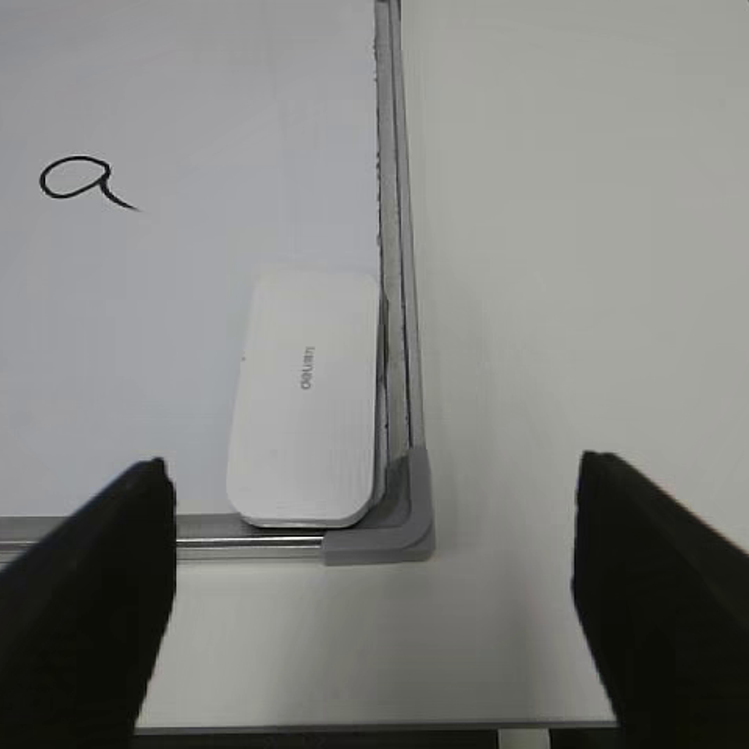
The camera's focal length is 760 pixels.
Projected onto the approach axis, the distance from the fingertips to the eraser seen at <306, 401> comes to 7.7 inches.
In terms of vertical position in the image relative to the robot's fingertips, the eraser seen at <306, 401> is further up.
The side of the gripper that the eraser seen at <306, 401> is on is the left.
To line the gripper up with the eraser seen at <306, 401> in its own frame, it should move 1.0 inches to the left and 3.5 inches down.
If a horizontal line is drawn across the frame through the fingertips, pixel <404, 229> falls above it.
